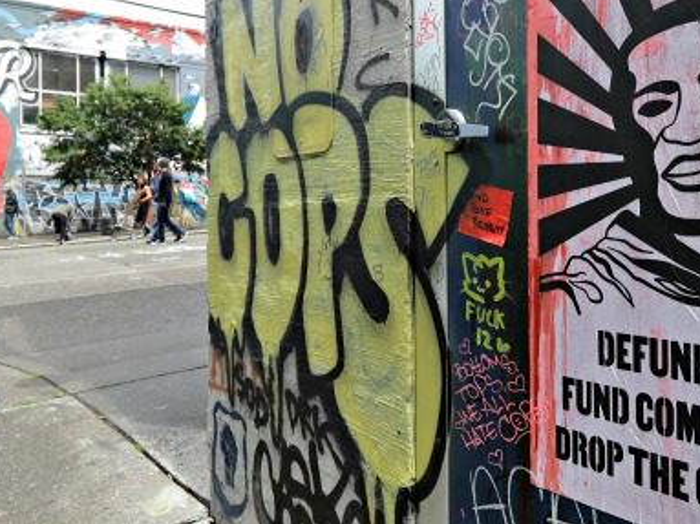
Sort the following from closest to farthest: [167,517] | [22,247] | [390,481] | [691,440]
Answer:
1. [691,440]
2. [390,481]
3. [167,517]
4. [22,247]

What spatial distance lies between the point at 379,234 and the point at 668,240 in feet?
2.88

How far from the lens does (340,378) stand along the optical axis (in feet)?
7.45

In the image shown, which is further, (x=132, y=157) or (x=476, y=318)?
(x=132, y=157)

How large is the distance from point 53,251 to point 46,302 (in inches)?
262

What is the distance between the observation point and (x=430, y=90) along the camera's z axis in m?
1.84

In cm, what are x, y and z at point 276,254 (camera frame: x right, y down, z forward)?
(-25, -3, 261)

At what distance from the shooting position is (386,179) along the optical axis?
1996 mm

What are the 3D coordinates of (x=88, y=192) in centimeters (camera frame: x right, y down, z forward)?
(-772, -206, 2213)

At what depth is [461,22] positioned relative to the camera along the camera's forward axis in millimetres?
1738

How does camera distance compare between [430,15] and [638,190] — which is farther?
[430,15]

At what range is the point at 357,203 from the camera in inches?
83.7

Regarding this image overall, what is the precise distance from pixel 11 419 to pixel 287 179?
2.71m

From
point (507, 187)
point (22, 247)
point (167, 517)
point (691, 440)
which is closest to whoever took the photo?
point (691, 440)

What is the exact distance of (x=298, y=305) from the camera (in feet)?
8.11

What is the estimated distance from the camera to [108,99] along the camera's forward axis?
20.0 meters

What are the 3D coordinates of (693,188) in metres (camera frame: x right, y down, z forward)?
(0.59, -0.13, 1.27)

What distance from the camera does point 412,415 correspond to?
1.98m

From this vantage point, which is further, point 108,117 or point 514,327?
point 108,117

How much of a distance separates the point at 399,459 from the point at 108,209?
21372mm

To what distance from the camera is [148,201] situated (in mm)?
18075

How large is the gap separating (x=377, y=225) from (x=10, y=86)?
22715 mm

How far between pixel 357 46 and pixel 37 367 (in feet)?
14.0
